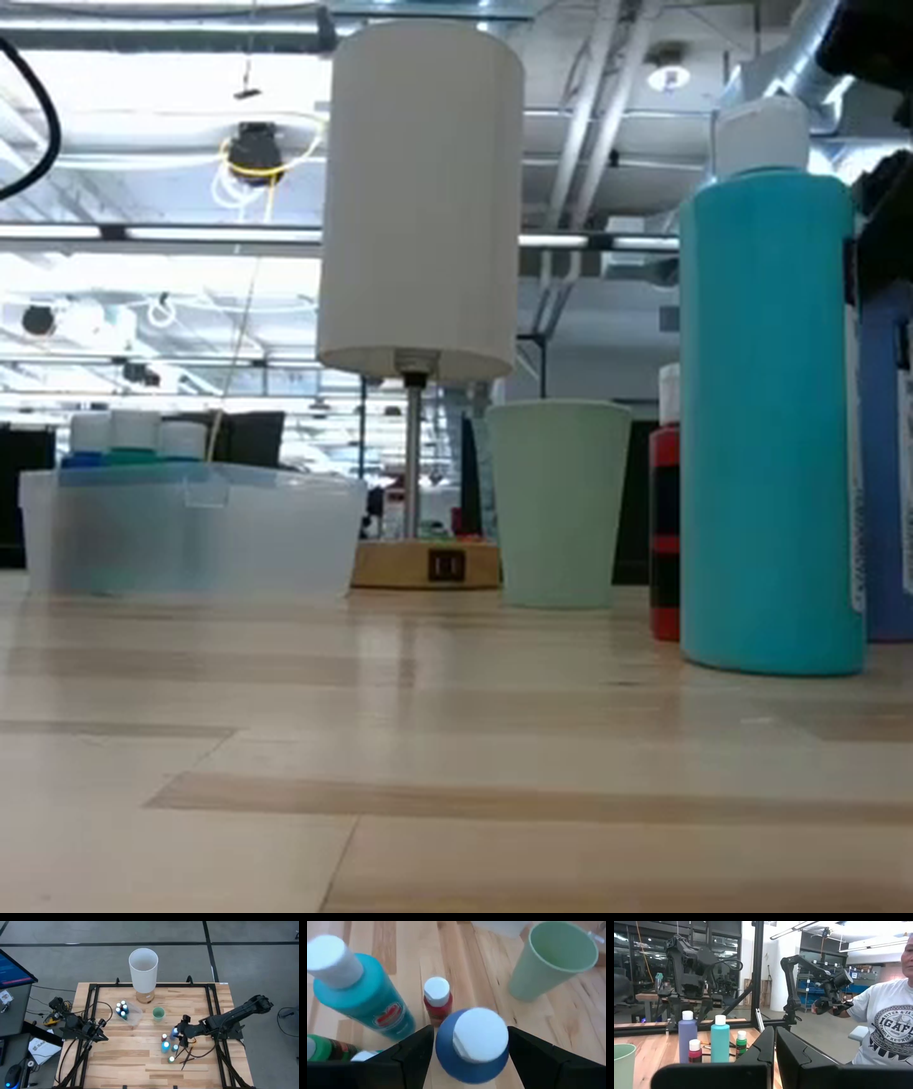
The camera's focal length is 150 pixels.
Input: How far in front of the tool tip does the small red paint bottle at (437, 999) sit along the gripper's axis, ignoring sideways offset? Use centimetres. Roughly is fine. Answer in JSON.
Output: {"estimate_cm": 5}
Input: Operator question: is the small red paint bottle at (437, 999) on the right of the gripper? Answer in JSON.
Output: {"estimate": false}
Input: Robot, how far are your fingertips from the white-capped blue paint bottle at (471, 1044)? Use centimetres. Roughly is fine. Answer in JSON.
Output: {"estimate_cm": 4}
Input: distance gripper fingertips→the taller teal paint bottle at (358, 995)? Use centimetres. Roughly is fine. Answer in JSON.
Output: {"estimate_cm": 8}
